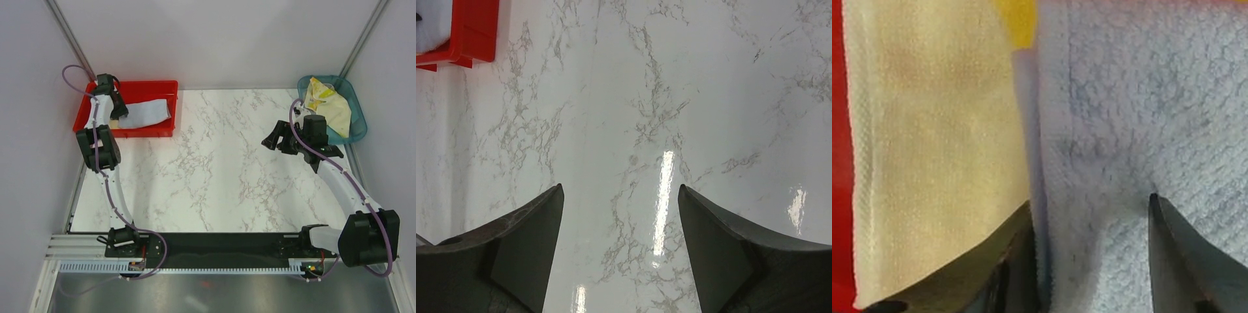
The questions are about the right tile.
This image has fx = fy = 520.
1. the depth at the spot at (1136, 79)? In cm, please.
~12.8cm
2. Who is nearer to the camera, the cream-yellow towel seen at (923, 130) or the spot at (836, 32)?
the cream-yellow towel seen at (923, 130)
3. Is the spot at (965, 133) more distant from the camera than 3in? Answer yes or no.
yes
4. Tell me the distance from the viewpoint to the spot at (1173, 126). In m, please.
~0.134m
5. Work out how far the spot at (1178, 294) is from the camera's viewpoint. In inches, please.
~3.8in
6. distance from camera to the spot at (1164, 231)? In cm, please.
~11.8cm
